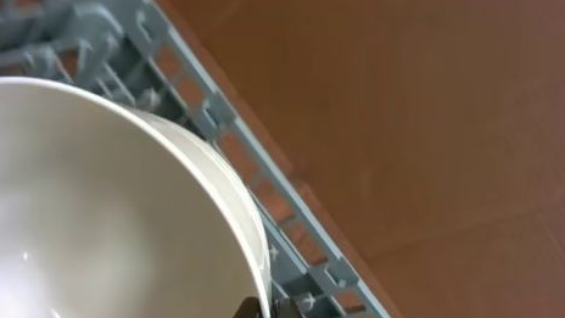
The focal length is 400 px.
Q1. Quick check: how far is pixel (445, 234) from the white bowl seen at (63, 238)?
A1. about 45 cm

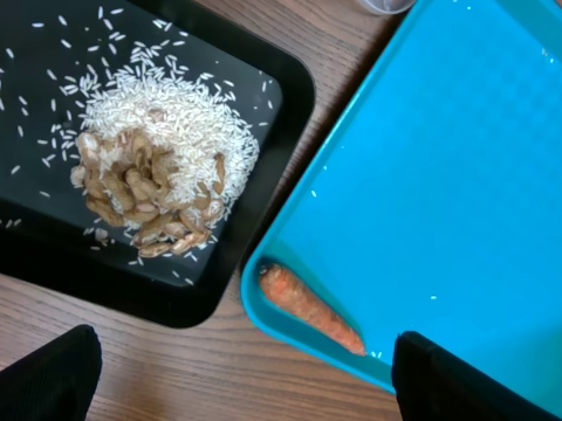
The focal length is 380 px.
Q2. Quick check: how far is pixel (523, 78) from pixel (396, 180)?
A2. about 12 cm

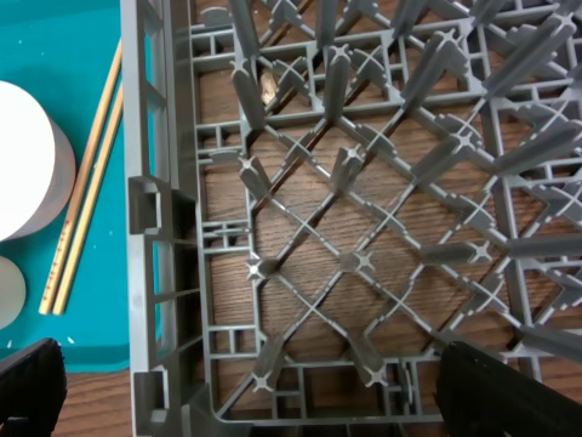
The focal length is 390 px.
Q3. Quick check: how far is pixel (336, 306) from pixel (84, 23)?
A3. about 30 cm

